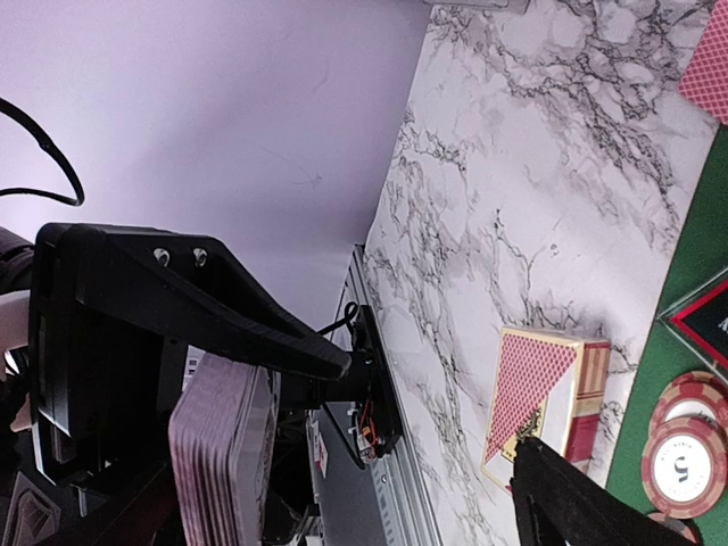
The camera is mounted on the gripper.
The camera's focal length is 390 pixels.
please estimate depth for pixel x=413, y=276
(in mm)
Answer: It's 391 mm away.
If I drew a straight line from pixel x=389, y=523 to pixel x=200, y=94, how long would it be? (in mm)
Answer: Roughly 558 mm.
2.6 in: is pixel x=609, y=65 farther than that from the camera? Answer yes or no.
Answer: Yes
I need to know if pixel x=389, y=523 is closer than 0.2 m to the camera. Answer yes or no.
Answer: No
